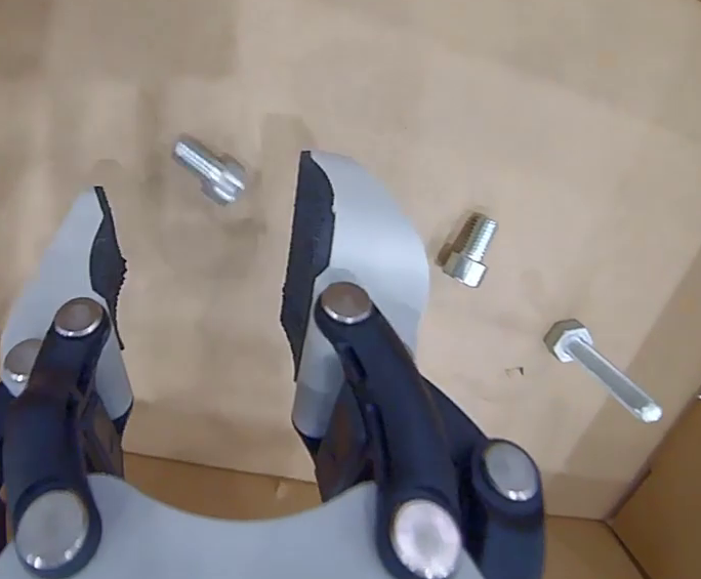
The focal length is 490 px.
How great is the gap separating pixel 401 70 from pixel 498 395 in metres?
0.129

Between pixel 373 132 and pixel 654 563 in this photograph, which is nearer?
pixel 373 132

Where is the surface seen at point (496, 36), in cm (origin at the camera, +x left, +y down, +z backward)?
(-4.2, -7.1, -13.9)

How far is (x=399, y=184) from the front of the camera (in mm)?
154

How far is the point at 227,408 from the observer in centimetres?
18.1

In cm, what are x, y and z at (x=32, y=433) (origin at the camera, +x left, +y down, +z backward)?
(4.4, 2.1, -6.5)

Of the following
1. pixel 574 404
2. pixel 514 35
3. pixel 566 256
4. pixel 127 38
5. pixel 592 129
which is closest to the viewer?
pixel 127 38

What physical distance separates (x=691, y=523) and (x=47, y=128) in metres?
0.276

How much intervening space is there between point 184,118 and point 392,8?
6.5 cm

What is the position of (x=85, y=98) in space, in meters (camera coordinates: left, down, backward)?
(0.073, -0.051, -0.118)

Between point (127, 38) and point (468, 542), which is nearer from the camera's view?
point (468, 542)

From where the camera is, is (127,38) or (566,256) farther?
(566,256)

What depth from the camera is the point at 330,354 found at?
8.5cm

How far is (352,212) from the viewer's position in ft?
0.327

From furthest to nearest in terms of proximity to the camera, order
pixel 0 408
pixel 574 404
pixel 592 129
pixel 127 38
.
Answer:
1. pixel 574 404
2. pixel 592 129
3. pixel 127 38
4. pixel 0 408

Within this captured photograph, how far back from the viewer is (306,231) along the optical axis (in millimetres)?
107

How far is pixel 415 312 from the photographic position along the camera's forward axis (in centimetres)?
9.9

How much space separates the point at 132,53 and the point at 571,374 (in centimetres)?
19.3

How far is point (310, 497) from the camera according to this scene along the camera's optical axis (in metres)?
0.199

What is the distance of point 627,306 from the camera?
7.89 inches

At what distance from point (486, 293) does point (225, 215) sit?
0.094m

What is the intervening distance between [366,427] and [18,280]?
0.406 feet

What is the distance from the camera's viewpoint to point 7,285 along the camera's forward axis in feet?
0.455
